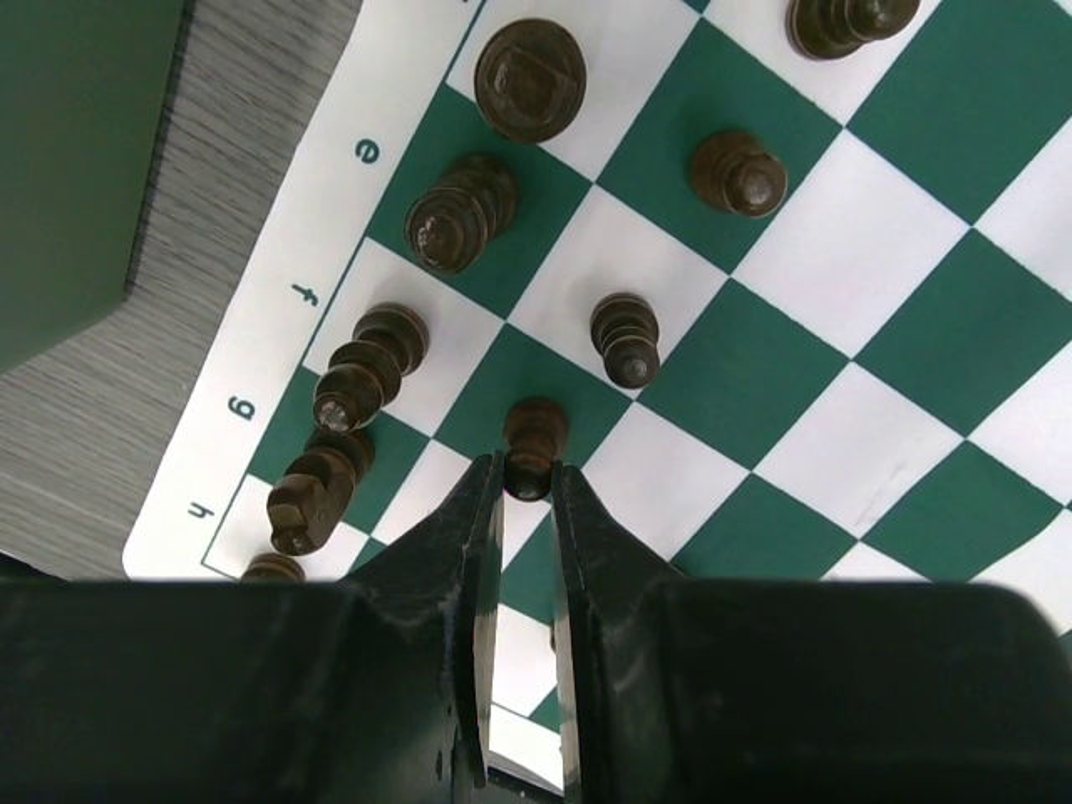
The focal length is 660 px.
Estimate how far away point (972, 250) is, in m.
0.14
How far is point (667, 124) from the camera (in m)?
0.13
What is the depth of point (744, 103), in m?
0.13
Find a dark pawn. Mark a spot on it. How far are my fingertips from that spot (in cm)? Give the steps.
Where the fingertips would meet: at (526, 480), depth: about 14.9 cm
Dark pawn: at (538, 422), depth: about 15.2 cm
Forward = object depth - fingertip depth = 15.2 - 14.9 = 0.3 cm
Right of the fingertips: about 0.3 cm
Down from the fingertips: about -1.3 cm
Straight-line distance = sqrt(forward^2 + right^2 + down^2) = sqrt(0.3^2 + 0.3^2 + (-1.3)^2) = 1.4 cm
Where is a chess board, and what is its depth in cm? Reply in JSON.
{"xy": [855, 414], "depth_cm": 16.0}
